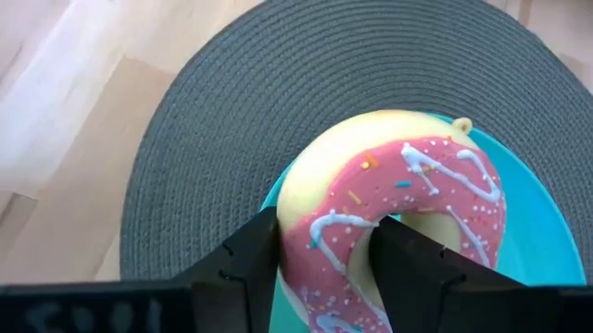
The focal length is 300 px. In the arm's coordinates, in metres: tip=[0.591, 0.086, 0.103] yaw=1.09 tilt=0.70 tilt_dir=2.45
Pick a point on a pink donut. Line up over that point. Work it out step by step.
Pink donut: pixel (407, 208)
Going straight down, the gripper lands at: (326, 221)
Error right in the picture ≈ 0.018 m
Error up in the picture ≈ 0.000 m
Picture right, in the arm's axes = (cos(yaw), sin(yaw)) = (cos(1.09), sin(1.09)) = (0.462, 0.887)
Picture up, in the arm's axes = (-sin(yaw), cos(yaw)) = (-0.887, 0.462)
Move = error right · picture right + error up · picture up = 0.018 · (0.462, 0.887) + 0.000 · (-0.887, 0.462) = (0.008, 0.016) m
New position = tip + move = (0.591, 0.086) + (0.008, 0.016) = (0.599, 0.102) m
Length of the move = √(0.008² + 0.016²) = 0.018 m
Lined up before moving (within 0.02 m)? 0.018 < 0.02, so yes
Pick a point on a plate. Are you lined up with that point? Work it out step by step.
Plate: pixel (543, 222)
Going straight down, the gripper lands at: (326, 221)
Error right in the picture ≈ 0.156 m
Error up in the picture ≈ 0.012 m
Picture right, in the arm's axes = (cos(yaw), sin(yaw)) = (cos(1.09), sin(1.09)) = (0.462, 0.887)
Picture up, in the arm's axes = (-sin(yaw), cos(yaw)) = (-0.887, 0.462)
Move = error right · picture right + error up · picture up = 0.156 · (0.462, 0.887) + 0.012 · (-0.887, 0.462) = (0.061, 0.144) m
New position = tip + move = (0.591, 0.086) + (0.061, 0.144) = (0.652, 0.230) m
Length of the move = √(0.061² + 0.144²) = 0.156 m
Lined up (within 0.02 m)? 0.156 ≥ 0.02, so no
